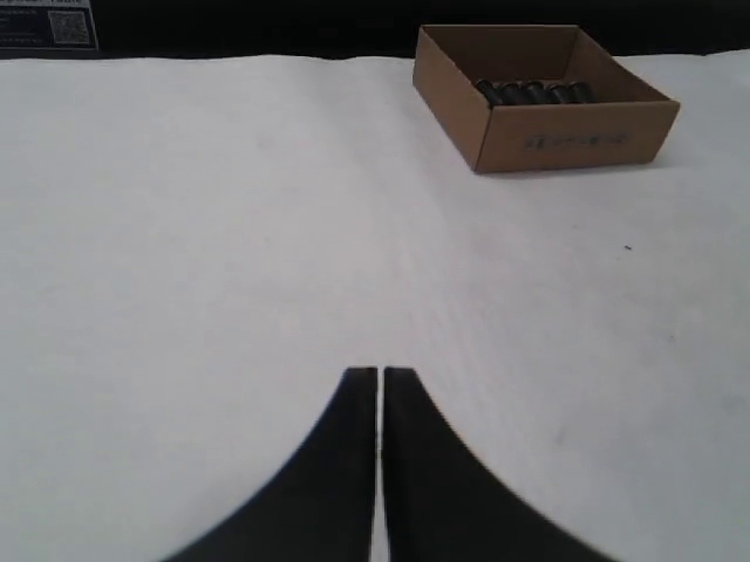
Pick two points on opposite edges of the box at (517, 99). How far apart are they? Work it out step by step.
Physical span: about 18.6 cm
Edge pixels: (422, 99), (670, 99)
Span in the image = 670 - 422 = 248 px
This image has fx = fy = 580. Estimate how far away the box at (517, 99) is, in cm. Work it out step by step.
Depth = focal length * physical span / span in the image = 580 * 18.6 / 248 = 43.5 cm
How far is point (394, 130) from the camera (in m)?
0.45
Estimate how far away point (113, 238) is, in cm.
33.4
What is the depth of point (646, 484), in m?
0.24
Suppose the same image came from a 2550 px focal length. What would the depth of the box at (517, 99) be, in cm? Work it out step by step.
Depth = focal length * physical span / span in the image = 2550 * 18.6 / 248 = 191.2 cm
